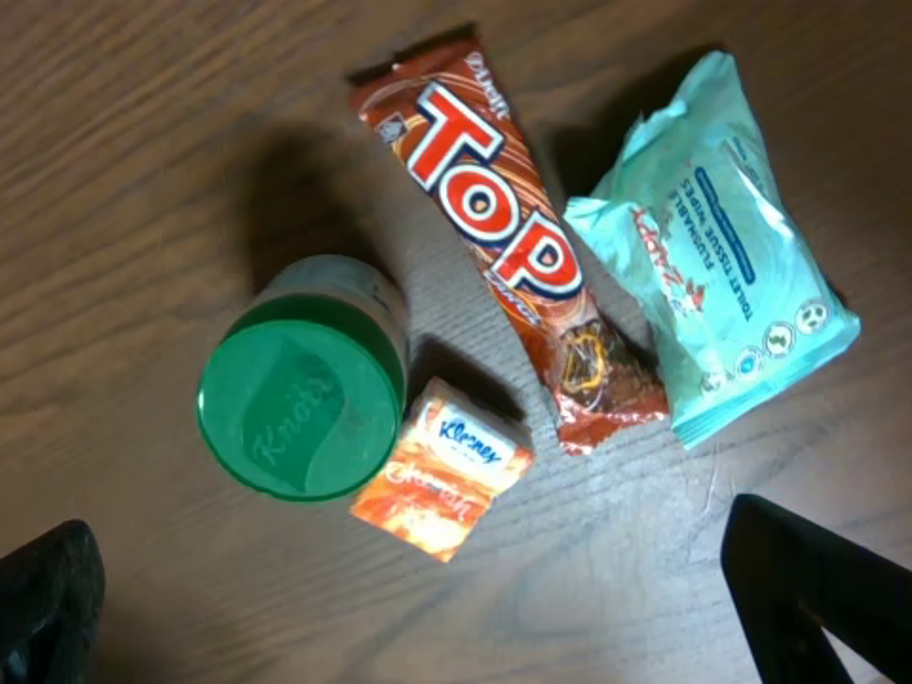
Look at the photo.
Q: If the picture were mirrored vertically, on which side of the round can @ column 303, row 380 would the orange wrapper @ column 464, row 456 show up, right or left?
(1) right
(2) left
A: (1)
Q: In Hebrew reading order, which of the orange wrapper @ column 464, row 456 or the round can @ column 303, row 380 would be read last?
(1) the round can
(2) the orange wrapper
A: (1)
